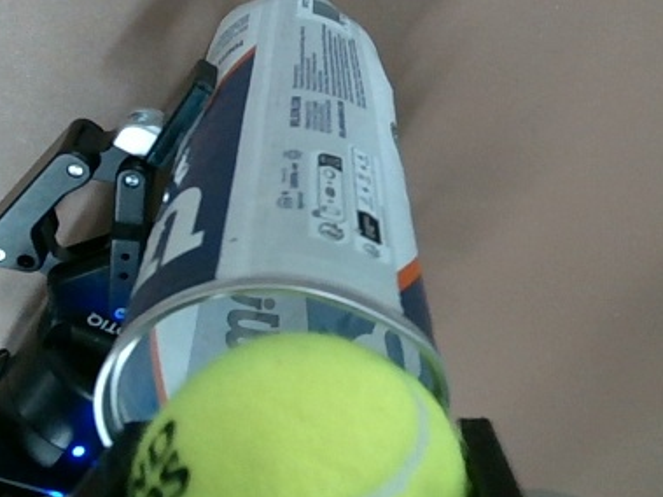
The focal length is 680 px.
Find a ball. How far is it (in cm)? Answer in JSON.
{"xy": [300, 483], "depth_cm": 10.3}
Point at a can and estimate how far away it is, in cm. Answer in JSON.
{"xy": [284, 233], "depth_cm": 14.4}
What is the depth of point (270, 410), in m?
0.110
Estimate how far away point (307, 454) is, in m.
0.105
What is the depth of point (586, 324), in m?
0.440
